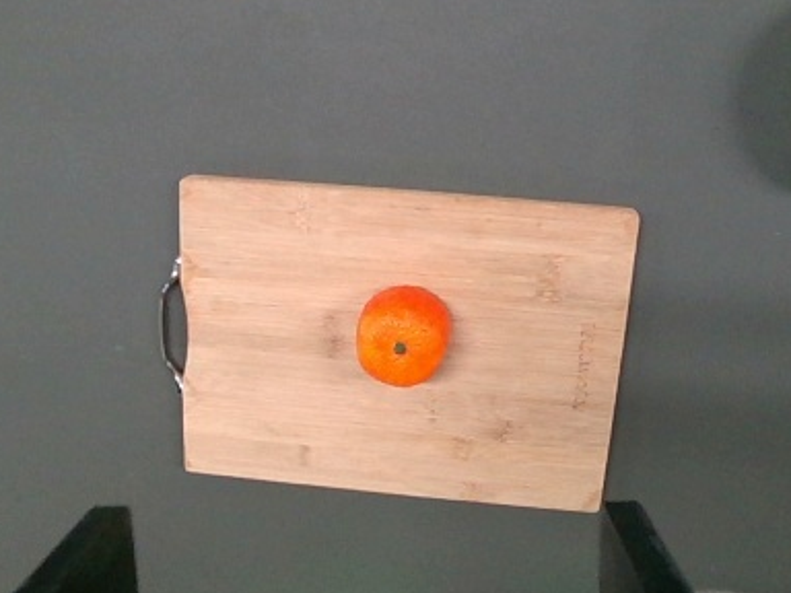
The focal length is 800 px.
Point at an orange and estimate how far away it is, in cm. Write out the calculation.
Pixel: (402, 336)
Endpoints: (403, 287), (403, 386)
Apparent size = 386 - 287 = 99 px
Real size: about 6.8 cm
Distance = focal length * real size / apparent size = 800 * 6.8 / 99 = 54.9 cm
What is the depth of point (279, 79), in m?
0.567
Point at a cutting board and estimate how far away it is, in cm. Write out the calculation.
Pixel: (283, 260)
Endpoints: (189, 325), (618, 361)
Apparent size = sqrt((618 - 189)^2 + (361 - 325)^2) = 431 px
Real size: about 32.2 cm
Distance = focal length * real size / apparent size = 800 * 32.2 / 431 = 59.8 cm
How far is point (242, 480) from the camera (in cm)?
64.4
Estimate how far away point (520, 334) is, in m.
0.586
